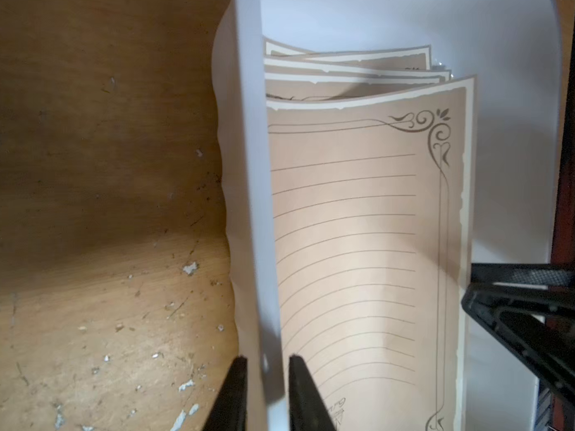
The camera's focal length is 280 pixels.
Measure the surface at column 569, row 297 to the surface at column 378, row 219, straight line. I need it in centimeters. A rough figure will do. approx 10 centimeters
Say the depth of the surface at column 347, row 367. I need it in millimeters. It's roughly 199 millimeters from the lens.
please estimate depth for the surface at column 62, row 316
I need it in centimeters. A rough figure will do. Somewhere near 11 centimeters.
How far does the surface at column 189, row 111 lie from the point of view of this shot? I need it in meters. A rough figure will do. About 0.13 meters from the camera.
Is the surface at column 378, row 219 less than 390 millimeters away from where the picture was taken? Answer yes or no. Yes.
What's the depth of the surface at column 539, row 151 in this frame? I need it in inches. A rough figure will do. Roughly 8 inches from the viewpoint.
